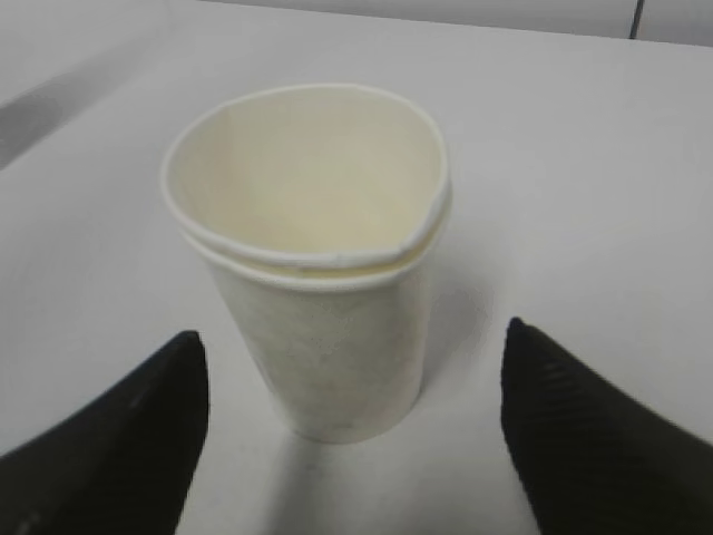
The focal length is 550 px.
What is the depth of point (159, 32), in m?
0.446
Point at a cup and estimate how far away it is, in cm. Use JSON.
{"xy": [308, 192], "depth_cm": 17.3}
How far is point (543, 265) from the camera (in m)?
0.220
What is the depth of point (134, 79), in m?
0.384
